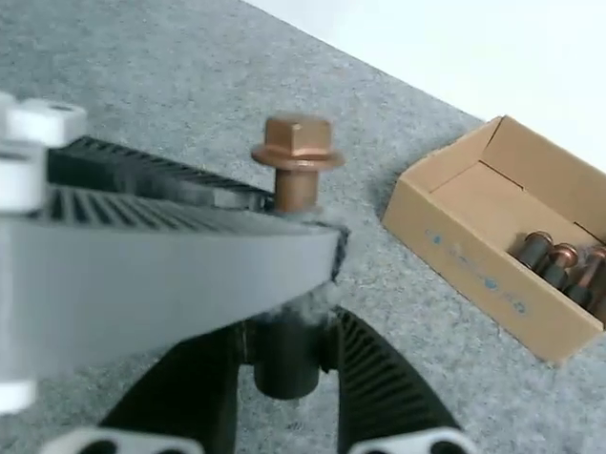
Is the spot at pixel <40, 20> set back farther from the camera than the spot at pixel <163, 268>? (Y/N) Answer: Y
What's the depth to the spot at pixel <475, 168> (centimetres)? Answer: 39.9 centimetres
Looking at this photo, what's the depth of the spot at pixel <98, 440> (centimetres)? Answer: 7.2 centimetres
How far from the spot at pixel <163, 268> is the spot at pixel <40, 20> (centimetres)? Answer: 54.7 centimetres
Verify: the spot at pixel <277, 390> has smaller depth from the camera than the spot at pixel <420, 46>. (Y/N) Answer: Y
